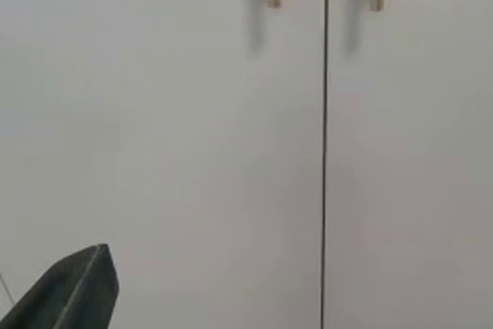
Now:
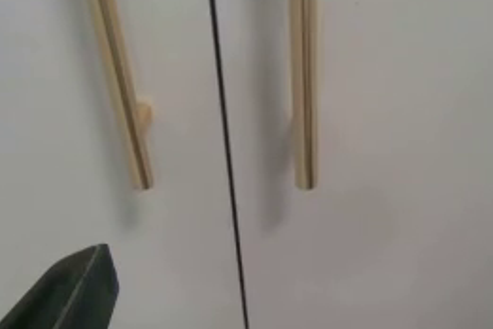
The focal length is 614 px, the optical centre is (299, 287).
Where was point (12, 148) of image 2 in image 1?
out of view
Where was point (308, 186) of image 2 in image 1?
[378, 7]
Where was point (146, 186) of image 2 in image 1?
[275, 4]
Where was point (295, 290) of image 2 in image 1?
[361, 94]
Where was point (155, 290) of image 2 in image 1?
[272, 91]
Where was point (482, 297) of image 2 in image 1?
[481, 105]
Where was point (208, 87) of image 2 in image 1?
out of view
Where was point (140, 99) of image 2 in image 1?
out of view
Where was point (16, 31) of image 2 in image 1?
out of view
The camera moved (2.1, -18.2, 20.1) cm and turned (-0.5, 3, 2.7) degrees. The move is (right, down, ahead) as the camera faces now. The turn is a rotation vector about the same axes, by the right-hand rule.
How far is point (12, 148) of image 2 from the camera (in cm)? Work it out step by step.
In image 1: out of view, so can't triangulate
Estimated depth ≈ 28.5 cm
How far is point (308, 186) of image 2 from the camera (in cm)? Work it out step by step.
In image 1: (378, 7)
Lens distortion: small
Without the rotation = (378, 7) rotated by (0.5, -3, -2.7) degrees = (332, -1)
Disparity in y = -1 − 186 = -187 px
Pixels from centre = -1 − 287 = -288 px
Depth = (focal length × move down − pixels from centre × move ahead) / disparity = (614 × (-18.2) − (-288) × 20.1) / (-187) = (-11174.8 − (-5788.8)) / (-187) = -5386 / (-187) = 28.8 cm
